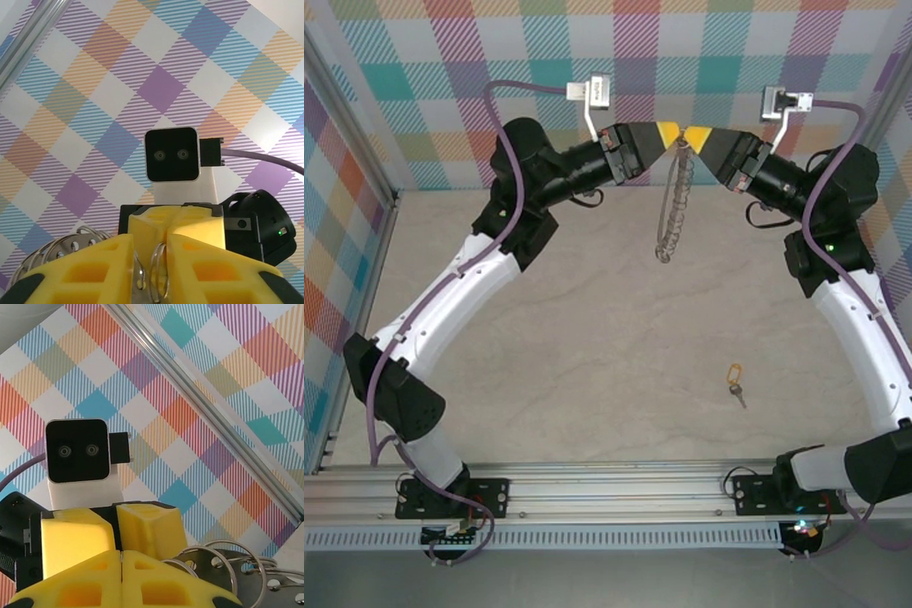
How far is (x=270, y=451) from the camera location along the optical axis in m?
0.832

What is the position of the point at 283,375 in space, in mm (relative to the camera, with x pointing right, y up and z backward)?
(262, 161, -608)

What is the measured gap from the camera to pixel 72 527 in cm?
10.8

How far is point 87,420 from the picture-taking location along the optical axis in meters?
0.191

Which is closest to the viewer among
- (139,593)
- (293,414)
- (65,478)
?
(139,593)

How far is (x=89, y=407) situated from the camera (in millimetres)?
793

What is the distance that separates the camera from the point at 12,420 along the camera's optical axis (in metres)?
0.731

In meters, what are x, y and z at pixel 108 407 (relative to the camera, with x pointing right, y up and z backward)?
(-0.125, 0.137, -0.808)

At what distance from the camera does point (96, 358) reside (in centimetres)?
80.8

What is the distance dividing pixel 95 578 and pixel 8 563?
204 millimetres

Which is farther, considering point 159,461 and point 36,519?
point 159,461

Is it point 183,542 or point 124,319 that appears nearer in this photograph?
point 183,542

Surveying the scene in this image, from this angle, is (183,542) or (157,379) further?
(157,379)

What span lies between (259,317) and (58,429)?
50.4 centimetres

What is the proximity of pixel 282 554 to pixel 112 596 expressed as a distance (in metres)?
0.883

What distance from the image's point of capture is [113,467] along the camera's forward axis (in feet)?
0.652

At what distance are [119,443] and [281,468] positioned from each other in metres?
0.768

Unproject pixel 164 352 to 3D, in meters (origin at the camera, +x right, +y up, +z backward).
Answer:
(0.034, 0.298, -0.836)

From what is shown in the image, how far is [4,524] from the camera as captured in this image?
23.0 cm

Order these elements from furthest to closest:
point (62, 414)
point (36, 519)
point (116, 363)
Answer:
point (116, 363), point (62, 414), point (36, 519)

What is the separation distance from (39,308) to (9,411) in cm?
232.1

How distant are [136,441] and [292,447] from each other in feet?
1.308

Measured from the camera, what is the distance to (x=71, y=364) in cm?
78.6
